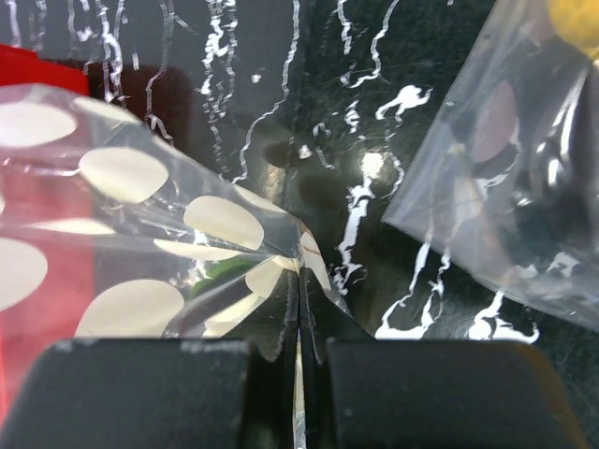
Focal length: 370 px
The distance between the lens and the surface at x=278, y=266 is 136 millimetres.
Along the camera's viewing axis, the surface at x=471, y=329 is 157 millimetres out.
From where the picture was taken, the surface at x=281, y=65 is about 183 millimetres away.
